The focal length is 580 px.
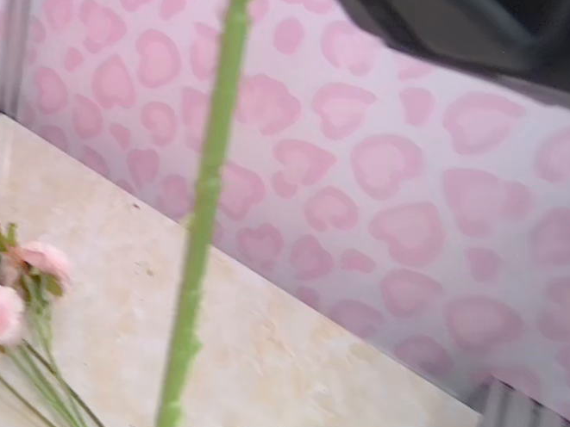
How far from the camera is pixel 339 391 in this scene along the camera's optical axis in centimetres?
65.1

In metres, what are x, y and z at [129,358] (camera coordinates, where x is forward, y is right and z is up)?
(0.563, -0.149, -0.136)

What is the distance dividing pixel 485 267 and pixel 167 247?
337 mm

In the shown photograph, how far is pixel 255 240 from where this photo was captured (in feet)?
2.667

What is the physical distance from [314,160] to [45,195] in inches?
13.09

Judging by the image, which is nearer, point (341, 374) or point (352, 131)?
point (341, 374)

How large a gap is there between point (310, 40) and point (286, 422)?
1.254 feet

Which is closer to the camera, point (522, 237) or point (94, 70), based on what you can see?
point (522, 237)

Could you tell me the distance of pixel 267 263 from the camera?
2.689 ft

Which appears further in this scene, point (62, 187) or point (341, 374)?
point (62, 187)

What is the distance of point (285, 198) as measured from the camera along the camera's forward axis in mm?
778

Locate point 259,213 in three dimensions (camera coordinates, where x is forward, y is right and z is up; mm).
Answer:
(796, -38, 1)

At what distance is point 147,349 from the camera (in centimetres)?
58.0

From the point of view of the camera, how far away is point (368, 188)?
741mm

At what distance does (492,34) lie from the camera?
0.317 feet

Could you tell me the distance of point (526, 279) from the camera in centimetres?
72.6

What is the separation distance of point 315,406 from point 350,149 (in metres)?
0.273

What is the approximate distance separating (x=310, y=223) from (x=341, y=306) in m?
0.109

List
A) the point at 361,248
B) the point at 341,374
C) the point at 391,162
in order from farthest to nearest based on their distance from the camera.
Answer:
the point at 361,248 → the point at 391,162 → the point at 341,374

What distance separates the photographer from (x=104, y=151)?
841mm

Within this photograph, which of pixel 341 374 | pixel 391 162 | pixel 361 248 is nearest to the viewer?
pixel 341 374

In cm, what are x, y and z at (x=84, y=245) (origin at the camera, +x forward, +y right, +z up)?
(66.0, -23.1, -3.6)

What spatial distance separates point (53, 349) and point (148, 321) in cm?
11.3
